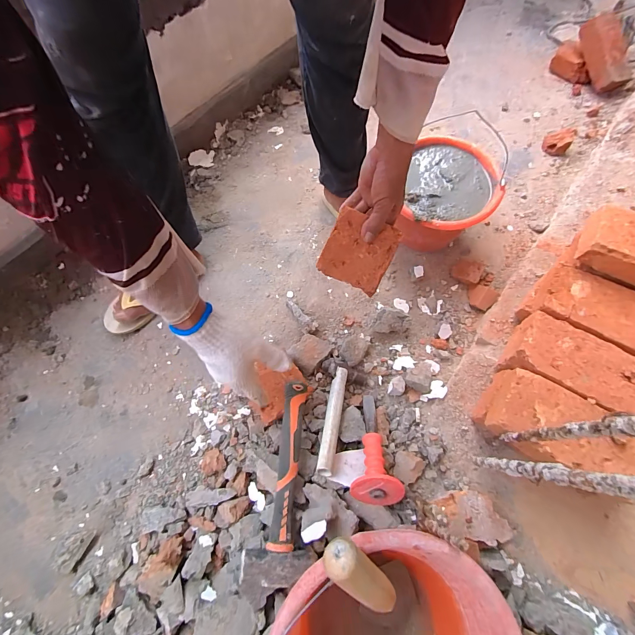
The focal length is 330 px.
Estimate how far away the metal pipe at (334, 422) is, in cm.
56.6
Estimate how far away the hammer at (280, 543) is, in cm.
49.3
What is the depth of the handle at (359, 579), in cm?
29.8
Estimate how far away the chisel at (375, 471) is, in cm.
54.4
